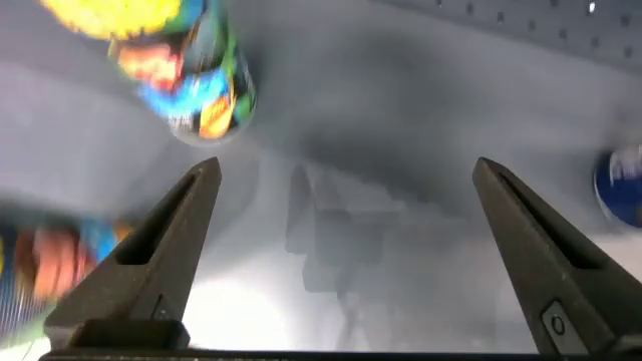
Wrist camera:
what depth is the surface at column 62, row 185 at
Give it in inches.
Seen from the camera, the surface at column 62, row 185 lies at a depth of 8.7 inches.
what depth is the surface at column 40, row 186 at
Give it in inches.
Seen from the camera, the surface at column 40, row 186 lies at a depth of 8.7 inches.
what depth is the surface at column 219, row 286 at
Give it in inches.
Seen from the camera, the surface at column 219, row 286 lies at a depth of 8.0 inches.
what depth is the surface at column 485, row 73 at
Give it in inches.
Seen from the camera, the surface at column 485, row 73 lies at a depth of 9.4 inches.
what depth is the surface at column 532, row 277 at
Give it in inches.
Seen from the camera, the surface at column 532, row 277 lies at a depth of 3.5 inches.
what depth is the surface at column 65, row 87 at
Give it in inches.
Seen from the camera, the surface at column 65, row 87 lies at a depth of 9.5 inches.
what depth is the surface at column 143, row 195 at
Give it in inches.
From the lens, the surface at column 143, row 195 is about 8.6 inches away.
